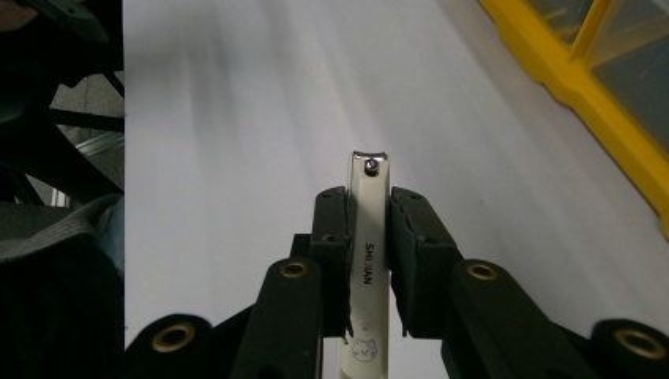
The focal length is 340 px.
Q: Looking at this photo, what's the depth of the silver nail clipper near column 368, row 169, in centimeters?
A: 9.4
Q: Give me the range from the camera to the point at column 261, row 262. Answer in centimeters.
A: 24.0
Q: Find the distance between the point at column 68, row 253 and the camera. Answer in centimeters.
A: 36.8
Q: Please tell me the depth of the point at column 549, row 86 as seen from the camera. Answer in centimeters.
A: 22.2
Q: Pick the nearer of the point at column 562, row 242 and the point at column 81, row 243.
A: point at column 562, row 242
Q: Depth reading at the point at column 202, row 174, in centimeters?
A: 28.6
